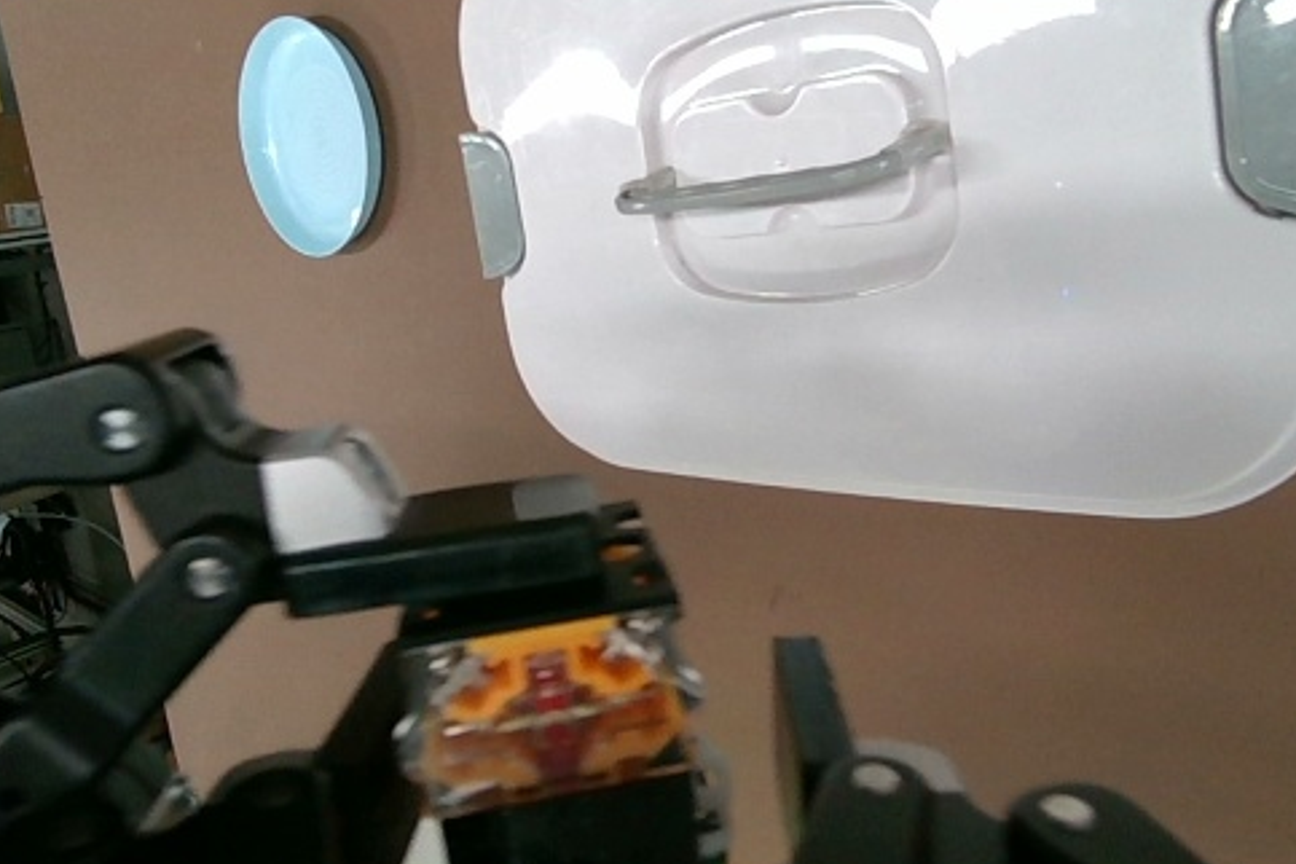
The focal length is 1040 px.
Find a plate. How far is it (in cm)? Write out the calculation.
Position in the image: (304, 100)
Edges: (311, 22), (311, 256)
Apparent span = 256 - 22 = 234 px
Physical span ≈ 18.4 cm
Depth = focal length × physical span / apparent span = 1040 × 18.4 / 234 = 81.8 cm
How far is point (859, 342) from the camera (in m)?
0.354
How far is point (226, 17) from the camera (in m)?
0.885
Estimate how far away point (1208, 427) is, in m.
0.283
